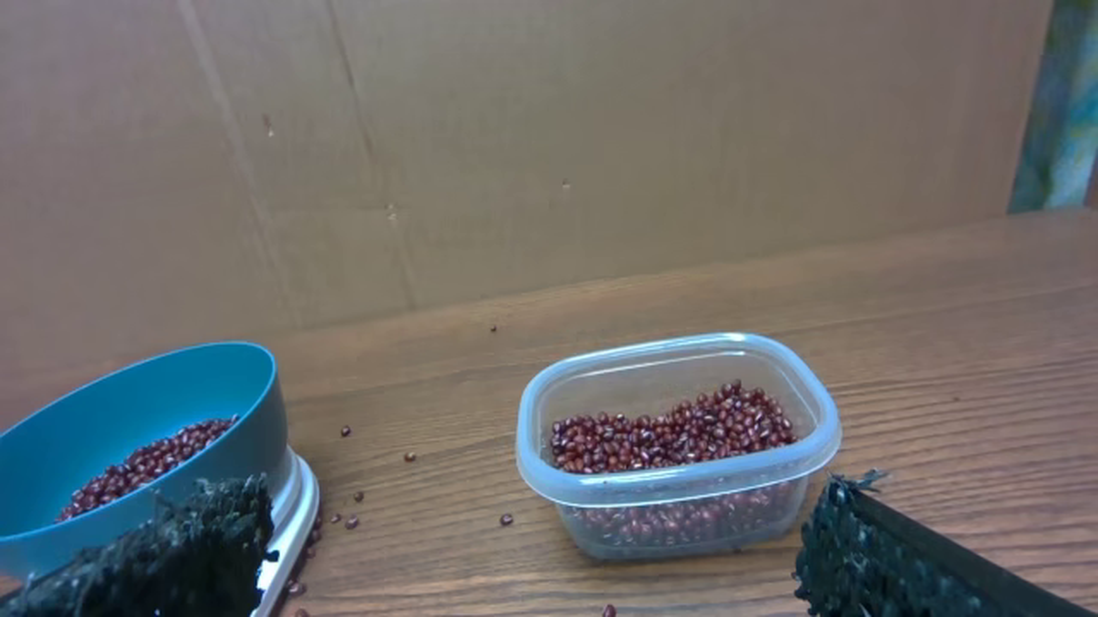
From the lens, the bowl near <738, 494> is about 0.261 m away.
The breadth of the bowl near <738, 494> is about 0.152 m.
